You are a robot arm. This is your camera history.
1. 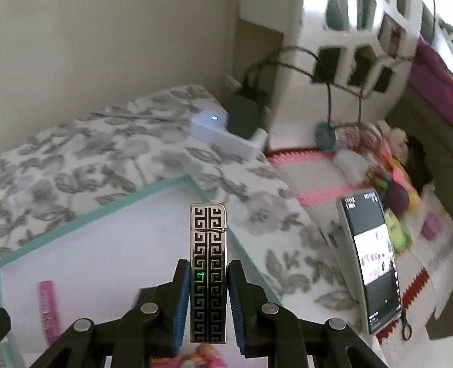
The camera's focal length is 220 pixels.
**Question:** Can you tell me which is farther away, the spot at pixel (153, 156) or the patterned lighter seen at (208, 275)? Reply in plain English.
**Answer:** Of the spot at pixel (153, 156) and the patterned lighter seen at (208, 275), the more remote from the camera is the spot at pixel (153, 156).

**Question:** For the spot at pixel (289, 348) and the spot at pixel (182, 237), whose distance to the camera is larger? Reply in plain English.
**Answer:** Seen from the camera, of the spot at pixel (289, 348) and the spot at pixel (182, 237) the further one is the spot at pixel (182, 237).

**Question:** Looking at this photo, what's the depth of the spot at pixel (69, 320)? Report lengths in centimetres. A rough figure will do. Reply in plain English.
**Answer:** The camera is separated from the spot at pixel (69, 320) by 15 cm.

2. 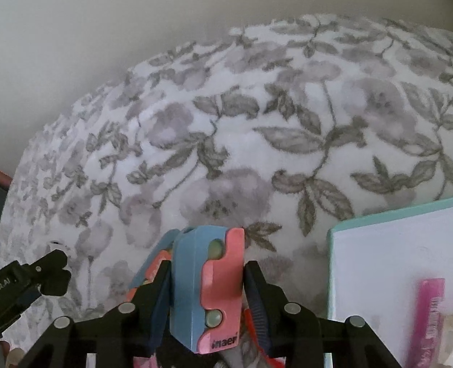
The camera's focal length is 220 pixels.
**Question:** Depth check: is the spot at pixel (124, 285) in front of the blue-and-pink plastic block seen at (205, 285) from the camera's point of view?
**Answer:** no

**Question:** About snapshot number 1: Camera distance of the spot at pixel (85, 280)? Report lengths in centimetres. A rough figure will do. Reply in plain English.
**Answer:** The spot at pixel (85, 280) sits 18 cm from the camera.

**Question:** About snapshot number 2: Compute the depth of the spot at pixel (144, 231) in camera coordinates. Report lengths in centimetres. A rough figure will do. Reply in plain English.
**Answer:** From the lens, the spot at pixel (144, 231) is about 19 cm away.

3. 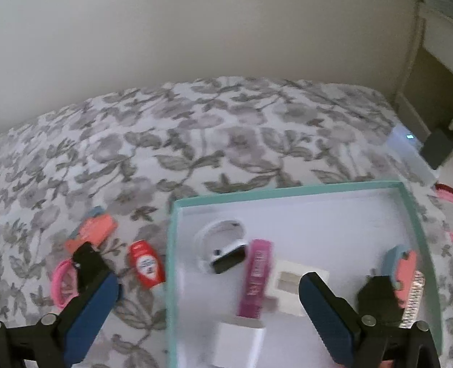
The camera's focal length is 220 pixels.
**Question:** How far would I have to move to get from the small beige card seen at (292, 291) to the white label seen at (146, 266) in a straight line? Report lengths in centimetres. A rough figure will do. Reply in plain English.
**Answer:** The 3D distance between the small beige card seen at (292, 291) and the white label seen at (146, 266) comes to 14 cm.

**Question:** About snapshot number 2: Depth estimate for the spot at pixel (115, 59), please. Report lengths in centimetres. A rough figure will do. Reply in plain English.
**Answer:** The spot at pixel (115, 59) is at a depth of 37 cm.

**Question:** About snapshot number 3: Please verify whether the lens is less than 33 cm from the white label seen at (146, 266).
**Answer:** yes

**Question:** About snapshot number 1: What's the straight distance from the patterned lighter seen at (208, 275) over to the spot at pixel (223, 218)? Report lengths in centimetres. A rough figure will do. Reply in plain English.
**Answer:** The distance from the patterned lighter seen at (208, 275) to the spot at pixel (223, 218) is 3 cm.

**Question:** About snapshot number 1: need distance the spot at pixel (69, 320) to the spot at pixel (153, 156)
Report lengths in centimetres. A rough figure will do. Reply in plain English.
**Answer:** The 3D distance between the spot at pixel (69, 320) and the spot at pixel (153, 156) comes to 24 cm.

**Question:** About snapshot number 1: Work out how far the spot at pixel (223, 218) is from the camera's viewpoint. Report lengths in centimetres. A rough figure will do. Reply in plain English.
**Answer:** The z-distance from the camera to the spot at pixel (223, 218) is 12 cm.

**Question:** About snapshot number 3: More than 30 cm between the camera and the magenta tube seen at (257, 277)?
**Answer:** no

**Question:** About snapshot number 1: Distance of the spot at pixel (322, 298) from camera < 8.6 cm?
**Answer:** no

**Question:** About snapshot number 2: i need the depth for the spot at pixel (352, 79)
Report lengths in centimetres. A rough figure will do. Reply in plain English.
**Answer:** The distance from the camera to the spot at pixel (352, 79) is 17 cm.

